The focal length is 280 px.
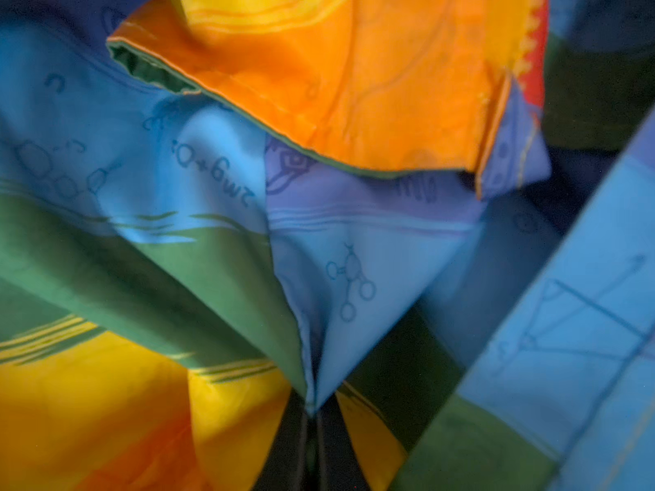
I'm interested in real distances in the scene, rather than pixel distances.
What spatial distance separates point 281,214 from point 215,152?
32mm

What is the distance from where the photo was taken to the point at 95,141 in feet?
0.32

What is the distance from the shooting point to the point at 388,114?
0.09 metres

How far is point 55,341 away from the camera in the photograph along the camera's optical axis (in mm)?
101

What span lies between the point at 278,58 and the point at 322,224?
0.180 feet

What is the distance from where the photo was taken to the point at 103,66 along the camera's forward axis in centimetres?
10.2

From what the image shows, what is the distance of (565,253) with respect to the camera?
5.9 cm

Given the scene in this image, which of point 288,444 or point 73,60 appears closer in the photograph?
point 288,444

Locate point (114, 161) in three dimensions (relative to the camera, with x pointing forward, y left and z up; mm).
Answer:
(98, 79, 29)

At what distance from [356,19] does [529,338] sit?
0.305 feet

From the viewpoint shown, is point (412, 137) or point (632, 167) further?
point (412, 137)

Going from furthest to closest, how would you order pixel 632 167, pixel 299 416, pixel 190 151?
pixel 190 151, pixel 299 416, pixel 632 167

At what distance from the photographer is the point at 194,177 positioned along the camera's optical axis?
0.10 m

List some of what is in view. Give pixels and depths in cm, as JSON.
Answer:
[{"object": "cloth", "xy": [215, 178], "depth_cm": 9.8}]

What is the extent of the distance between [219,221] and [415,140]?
0.225 ft

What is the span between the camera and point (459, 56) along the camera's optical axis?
0.253 feet

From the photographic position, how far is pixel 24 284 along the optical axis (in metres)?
0.08

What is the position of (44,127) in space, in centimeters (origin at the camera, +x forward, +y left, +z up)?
(8.9, 9.7, 3.8)
